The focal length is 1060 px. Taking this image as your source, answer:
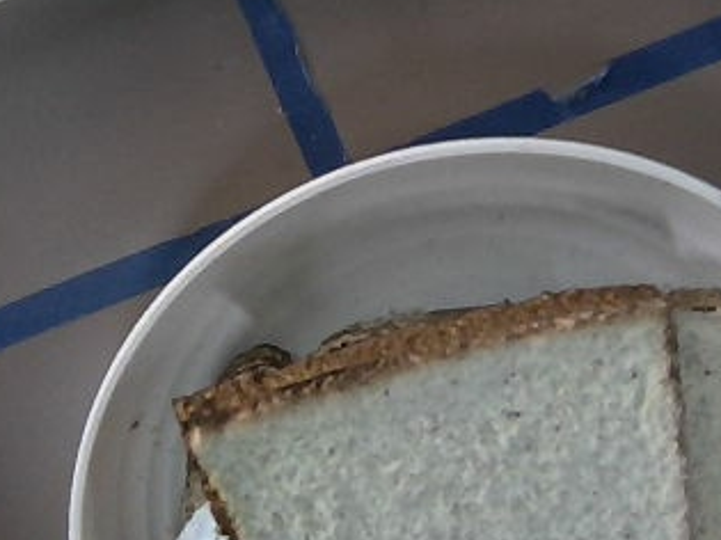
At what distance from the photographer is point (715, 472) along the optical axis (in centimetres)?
25.2

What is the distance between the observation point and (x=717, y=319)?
24.0 cm

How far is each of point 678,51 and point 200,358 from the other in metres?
0.13

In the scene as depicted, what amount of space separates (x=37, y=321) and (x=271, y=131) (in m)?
0.07

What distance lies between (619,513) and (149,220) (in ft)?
0.43

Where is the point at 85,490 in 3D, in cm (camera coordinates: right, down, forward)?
(-6.3, 5.0, 25.0)

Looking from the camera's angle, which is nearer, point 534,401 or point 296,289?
point 534,401

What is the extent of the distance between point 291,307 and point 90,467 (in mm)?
58

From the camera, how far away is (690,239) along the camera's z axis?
0.783 ft

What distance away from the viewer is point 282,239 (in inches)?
9.36

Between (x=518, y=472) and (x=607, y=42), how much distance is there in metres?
0.10

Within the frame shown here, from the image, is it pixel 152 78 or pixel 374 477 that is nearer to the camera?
pixel 374 477

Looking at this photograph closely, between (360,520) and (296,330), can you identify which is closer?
(360,520)

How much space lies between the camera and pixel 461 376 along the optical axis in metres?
0.23

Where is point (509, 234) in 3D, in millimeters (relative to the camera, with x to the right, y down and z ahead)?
(35, -8, 247)

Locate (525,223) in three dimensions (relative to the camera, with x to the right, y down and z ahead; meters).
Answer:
(0.038, -0.011, 0.244)

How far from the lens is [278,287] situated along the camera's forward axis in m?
0.25

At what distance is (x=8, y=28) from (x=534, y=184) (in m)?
0.13

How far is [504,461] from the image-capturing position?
23.2cm

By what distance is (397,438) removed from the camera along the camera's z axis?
22.6 centimetres

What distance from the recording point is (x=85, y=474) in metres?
0.25
